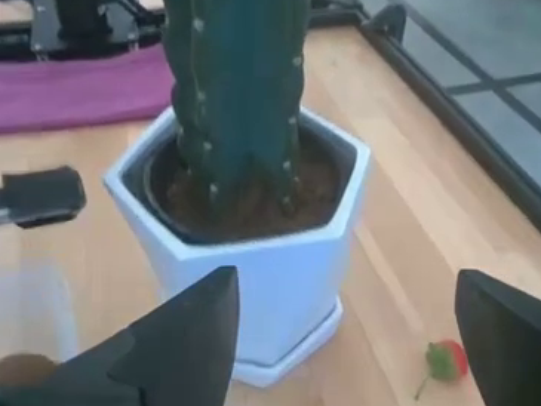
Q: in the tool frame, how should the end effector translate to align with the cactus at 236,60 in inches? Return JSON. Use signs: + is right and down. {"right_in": -1.5, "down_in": -2.0}
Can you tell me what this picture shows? A gripper's dark fingers reach over a wooden tabletop that holds a potted cactus and a small red strawberry-like item.
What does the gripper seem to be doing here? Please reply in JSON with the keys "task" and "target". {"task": "possibly reaching to pick up a small object from the table", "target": "red strawberry-like item with a green top"}
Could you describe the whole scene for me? A green cactus grows in a pale, six-sided pot with a matching saucer on a light wooden table. A small red item with a green top, like a strawberry, lies near the dark gripper fingers at the bottom of the view. A purple cloth and some black equipment are at the back, and a dark object and part of a clear container are on the left.
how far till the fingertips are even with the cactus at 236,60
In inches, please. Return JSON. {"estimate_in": 4.2}
